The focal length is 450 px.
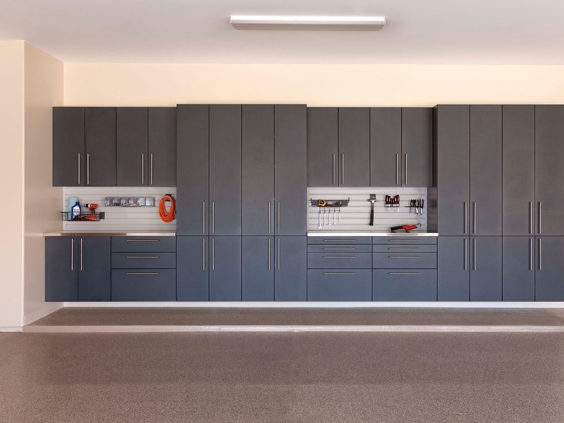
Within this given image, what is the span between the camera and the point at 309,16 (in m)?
4.52

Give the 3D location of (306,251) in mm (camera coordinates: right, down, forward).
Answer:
(312, 506, 5695)

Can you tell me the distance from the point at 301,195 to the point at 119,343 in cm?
265

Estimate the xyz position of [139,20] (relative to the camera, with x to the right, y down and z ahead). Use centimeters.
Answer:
(-146, -196, 470)

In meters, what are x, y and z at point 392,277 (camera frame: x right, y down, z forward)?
(1.40, 0.83, 5.67)

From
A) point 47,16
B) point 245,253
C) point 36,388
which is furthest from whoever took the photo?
point 245,253

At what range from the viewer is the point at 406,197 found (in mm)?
6121

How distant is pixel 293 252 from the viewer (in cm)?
570

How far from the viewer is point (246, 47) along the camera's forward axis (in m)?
5.47

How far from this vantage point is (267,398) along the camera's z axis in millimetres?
3339

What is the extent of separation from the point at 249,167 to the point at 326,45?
173cm

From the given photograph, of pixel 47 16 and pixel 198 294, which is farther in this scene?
pixel 198 294

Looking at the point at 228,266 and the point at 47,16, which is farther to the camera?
the point at 228,266

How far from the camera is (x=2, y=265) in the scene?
525cm

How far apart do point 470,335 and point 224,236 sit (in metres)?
3.10

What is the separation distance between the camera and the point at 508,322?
516 centimetres

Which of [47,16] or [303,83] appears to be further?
[303,83]

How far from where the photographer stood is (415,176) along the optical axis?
227 inches

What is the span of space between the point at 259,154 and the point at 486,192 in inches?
115

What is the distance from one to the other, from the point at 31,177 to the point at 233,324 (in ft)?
9.63

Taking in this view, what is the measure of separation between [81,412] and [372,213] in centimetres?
413

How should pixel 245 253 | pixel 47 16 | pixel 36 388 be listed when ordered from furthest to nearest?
pixel 245 253 → pixel 47 16 → pixel 36 388

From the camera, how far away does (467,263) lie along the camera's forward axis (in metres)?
5.63
